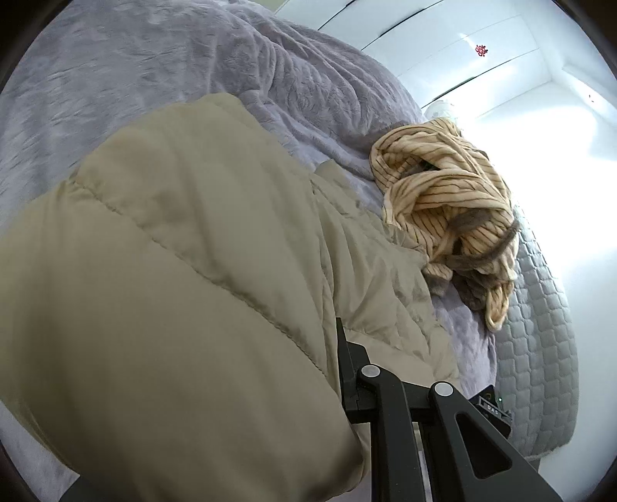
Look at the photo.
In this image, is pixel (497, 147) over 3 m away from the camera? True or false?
False
